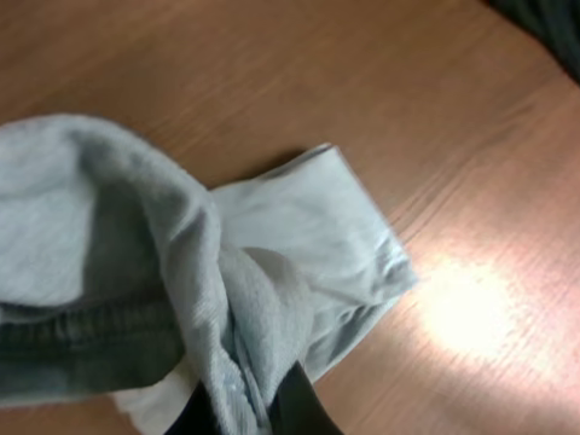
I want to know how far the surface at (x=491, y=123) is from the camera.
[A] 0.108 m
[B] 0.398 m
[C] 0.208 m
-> B
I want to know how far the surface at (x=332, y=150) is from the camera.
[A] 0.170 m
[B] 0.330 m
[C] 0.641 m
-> B
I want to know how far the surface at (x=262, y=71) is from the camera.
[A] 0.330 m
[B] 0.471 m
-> A
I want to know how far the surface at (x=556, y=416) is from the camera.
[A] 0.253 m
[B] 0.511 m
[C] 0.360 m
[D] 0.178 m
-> C
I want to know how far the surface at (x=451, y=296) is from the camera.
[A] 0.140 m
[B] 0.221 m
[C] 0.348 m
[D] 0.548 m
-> C
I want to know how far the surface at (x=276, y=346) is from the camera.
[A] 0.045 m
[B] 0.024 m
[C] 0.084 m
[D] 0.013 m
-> C
